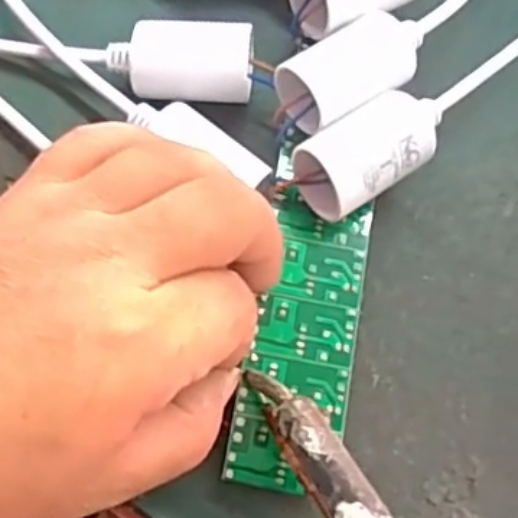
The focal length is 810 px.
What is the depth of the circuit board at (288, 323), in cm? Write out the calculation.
Opposite edges: (362, 207), (298, 496)
Actual span ≈ 9.8 cm
Apparent span = √((362 - 298)² + (496 - 207)²) = 296 px
Depth = focal length · actual span / apparent span = 810 · 9.8 / 296 = 26.8 cm
